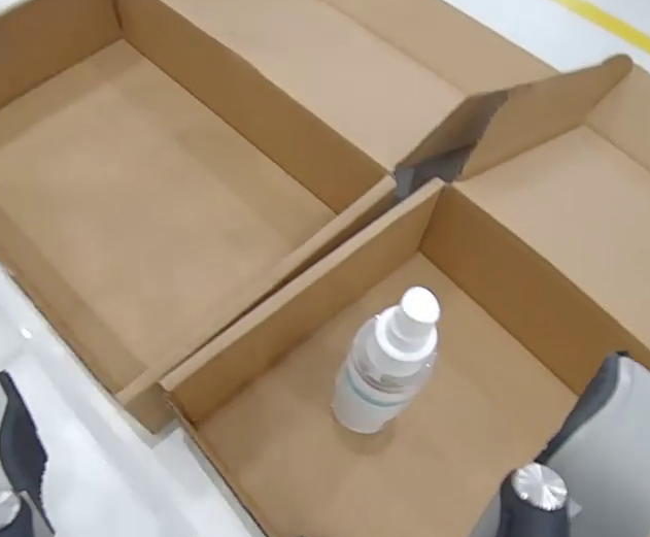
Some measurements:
Q1. Does the spot at [542, 512] appear closer to the camera than the spot at [532, 296] in this picture?
A1. yes

Q2. For this photo, is the spot at [315, 100] or the spot at [582, 40] closer to the camera?
A2. the spot at [315, 100]

Q3. How far does the camera sit from the spot at [330, 1] in centimeters?
A3. 52.9 cm

